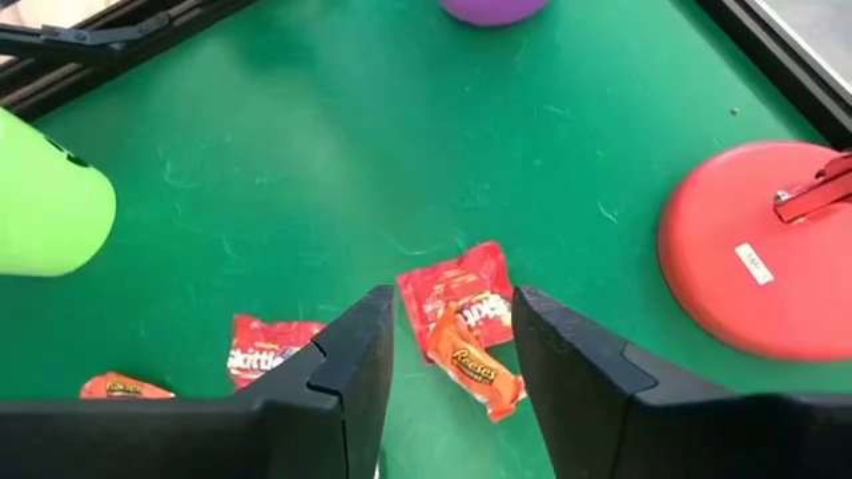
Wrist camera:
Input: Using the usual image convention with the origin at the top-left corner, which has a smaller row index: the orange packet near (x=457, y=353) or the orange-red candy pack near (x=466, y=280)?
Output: the orange-red candy pack
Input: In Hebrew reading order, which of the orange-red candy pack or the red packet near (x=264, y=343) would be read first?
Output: the orange-red candy pack
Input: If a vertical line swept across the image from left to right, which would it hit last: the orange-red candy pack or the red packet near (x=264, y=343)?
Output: the orange-red candy pack
